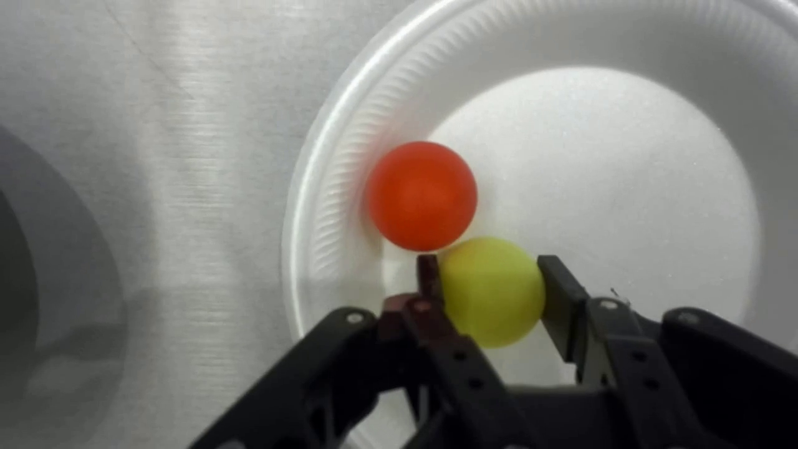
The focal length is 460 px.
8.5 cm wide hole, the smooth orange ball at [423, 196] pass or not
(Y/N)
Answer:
Y
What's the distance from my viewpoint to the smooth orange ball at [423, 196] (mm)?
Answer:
154 mm
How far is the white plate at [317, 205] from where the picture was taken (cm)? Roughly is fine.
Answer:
16 cm
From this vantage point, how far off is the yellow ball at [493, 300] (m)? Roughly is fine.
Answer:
0.16 m
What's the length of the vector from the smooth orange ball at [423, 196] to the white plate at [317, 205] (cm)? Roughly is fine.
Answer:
4 cm
